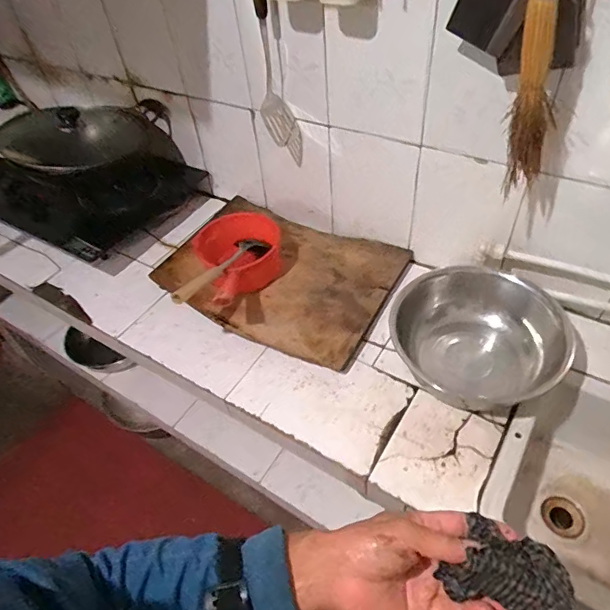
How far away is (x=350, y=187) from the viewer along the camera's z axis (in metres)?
1.129

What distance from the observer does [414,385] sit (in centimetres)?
88.3

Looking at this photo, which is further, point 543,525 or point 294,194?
point 294,194

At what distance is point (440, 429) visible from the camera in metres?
0.824

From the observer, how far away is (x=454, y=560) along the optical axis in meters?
0.395

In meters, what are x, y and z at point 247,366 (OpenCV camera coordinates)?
(-0.118, 0.125, 0.953)

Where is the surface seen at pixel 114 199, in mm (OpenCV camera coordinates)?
(-541, -299, 1329)

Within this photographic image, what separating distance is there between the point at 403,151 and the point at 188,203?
27.41 inches

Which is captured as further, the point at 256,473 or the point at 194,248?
the point at 256,473

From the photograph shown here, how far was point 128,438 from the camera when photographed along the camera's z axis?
1.618 m

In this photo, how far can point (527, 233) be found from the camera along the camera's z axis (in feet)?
2.956

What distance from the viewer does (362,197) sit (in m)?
1.130

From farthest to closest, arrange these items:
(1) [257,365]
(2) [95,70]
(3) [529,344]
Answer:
1. (2) [95,70]
2. (1) [257,365]
3. (3) [529,344]

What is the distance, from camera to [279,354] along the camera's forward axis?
956 millimetres

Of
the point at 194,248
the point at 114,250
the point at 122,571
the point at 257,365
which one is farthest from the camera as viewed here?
the point at 114,250

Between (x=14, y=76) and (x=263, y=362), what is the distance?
1.190m

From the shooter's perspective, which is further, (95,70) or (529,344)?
(95,70)

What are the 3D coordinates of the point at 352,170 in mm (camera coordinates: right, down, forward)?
(111, -313, 1092)

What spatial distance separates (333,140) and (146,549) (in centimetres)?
88.9

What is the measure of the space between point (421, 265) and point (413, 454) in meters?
0.463

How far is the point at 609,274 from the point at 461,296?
0.877 feet

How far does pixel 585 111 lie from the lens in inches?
28.01

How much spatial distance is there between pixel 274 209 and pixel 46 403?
3.744 ft
